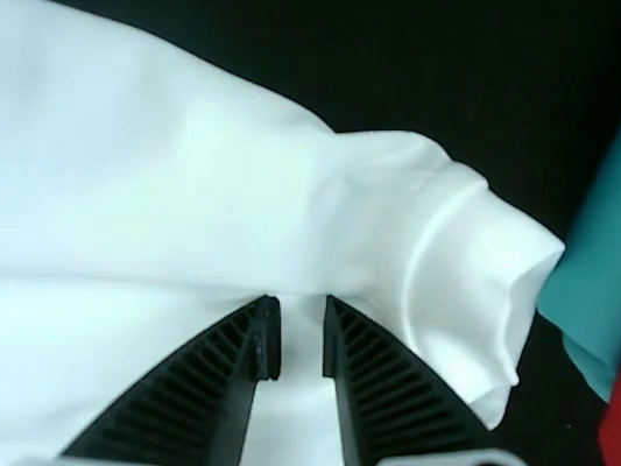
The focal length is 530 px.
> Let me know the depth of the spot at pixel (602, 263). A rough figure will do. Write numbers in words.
Twelve centimetres.
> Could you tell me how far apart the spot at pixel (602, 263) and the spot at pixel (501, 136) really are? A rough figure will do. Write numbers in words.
Four centimetres.
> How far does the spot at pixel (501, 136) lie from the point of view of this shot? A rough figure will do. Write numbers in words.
Twelve centimetres.
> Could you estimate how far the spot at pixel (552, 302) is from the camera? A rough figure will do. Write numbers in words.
Thirteen centimetres.
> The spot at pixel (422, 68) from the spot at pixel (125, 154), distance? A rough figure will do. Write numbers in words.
Seven centimetres.
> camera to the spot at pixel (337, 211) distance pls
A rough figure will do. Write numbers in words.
Thirteen centimetres.
